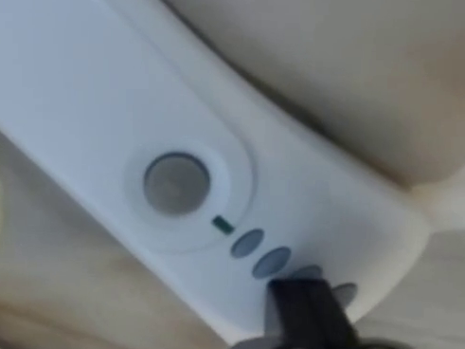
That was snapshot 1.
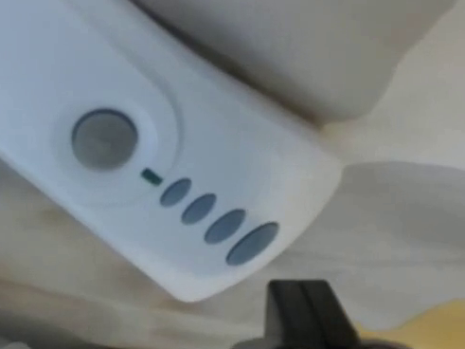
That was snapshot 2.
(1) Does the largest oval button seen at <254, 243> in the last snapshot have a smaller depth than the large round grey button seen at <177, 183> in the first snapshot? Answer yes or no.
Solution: no
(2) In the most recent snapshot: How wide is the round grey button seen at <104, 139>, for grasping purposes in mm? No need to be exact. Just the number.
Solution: 15
